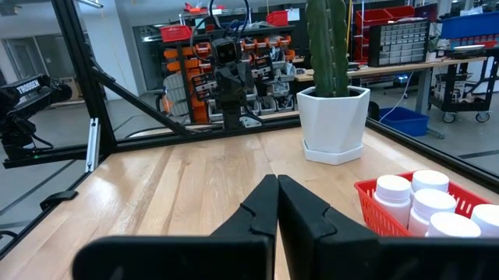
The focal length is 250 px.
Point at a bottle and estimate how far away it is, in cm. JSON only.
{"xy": [433, 201], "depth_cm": 25.6}
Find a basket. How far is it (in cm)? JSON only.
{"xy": [380, 221], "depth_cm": 29.2}
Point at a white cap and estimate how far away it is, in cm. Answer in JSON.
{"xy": [451, 225], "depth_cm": 22.6}
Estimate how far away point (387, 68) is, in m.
2.423
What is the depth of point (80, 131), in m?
3.226
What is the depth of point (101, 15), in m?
4.372
